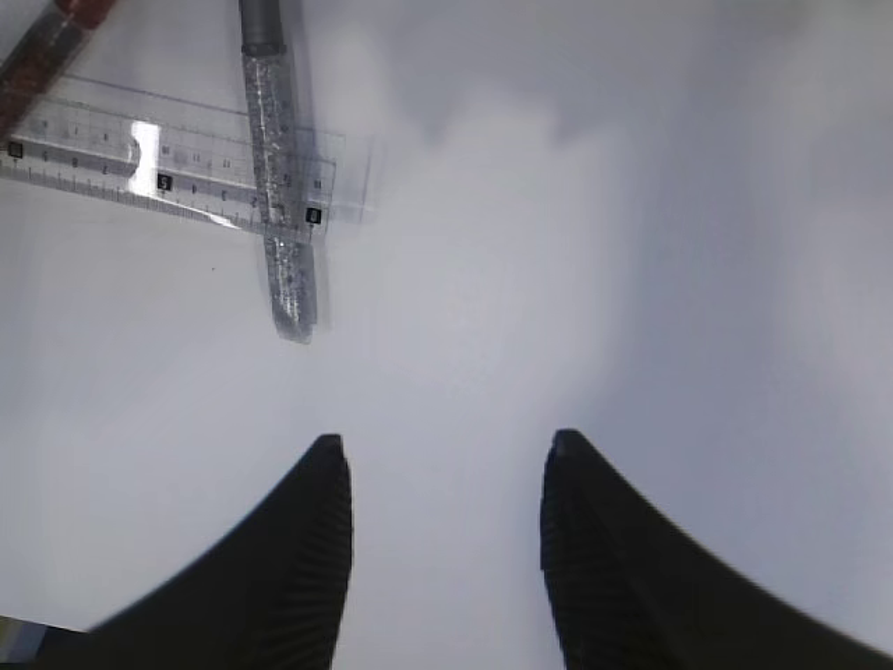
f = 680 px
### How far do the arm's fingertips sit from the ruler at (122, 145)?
17.9 centimeters

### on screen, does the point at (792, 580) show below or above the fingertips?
below

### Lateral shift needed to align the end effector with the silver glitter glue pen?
left: 5.2 centimeters

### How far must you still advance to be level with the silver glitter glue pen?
12.8 centimeters

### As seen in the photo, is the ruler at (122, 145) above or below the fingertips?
above

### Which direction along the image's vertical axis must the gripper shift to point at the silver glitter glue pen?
up

